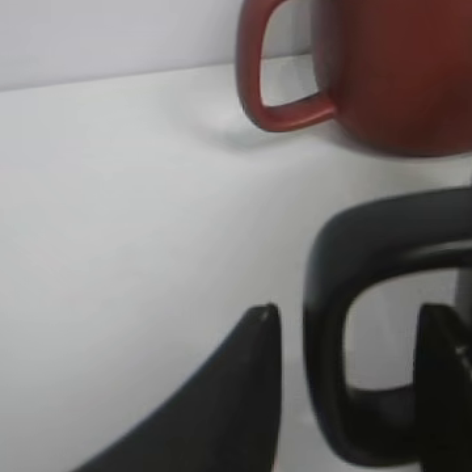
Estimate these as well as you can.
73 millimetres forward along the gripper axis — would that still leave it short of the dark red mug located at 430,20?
yes

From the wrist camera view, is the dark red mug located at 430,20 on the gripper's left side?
no

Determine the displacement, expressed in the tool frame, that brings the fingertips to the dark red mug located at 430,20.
right by 28 millimetres, up by 50 millimetres, forward by 108 millimetres

